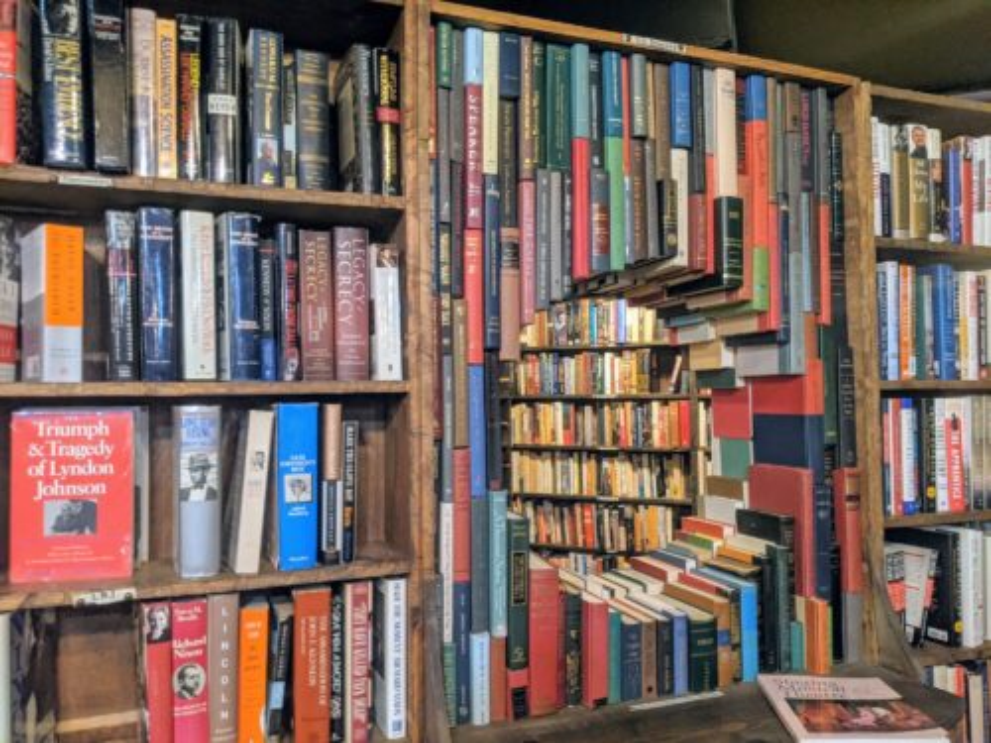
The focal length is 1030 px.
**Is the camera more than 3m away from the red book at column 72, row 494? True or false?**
false

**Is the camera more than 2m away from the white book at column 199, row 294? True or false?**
false

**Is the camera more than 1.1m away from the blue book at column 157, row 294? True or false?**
true

